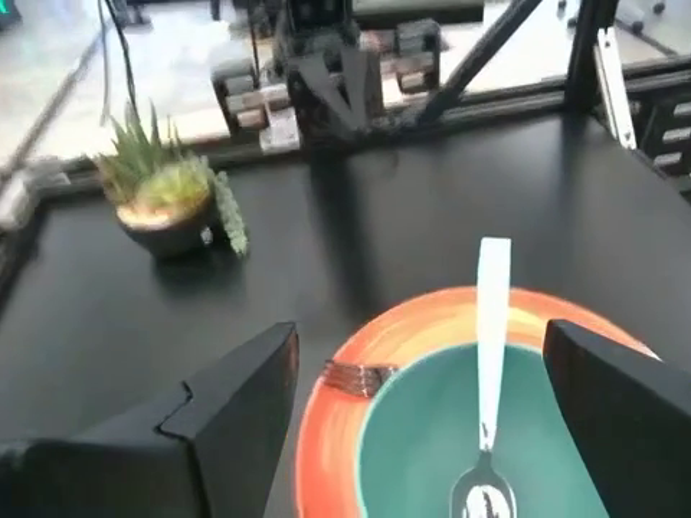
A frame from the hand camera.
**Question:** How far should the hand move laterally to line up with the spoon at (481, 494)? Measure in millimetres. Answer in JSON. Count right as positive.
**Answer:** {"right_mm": 48}

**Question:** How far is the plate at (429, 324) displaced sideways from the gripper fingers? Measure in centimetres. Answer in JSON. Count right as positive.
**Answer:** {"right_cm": 2.7}

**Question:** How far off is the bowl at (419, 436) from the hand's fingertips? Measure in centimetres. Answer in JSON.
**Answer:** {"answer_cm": 20.8}

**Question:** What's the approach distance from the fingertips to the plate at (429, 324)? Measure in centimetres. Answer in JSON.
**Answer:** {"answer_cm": 24.9}

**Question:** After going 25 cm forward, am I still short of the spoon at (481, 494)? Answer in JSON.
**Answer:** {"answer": false}

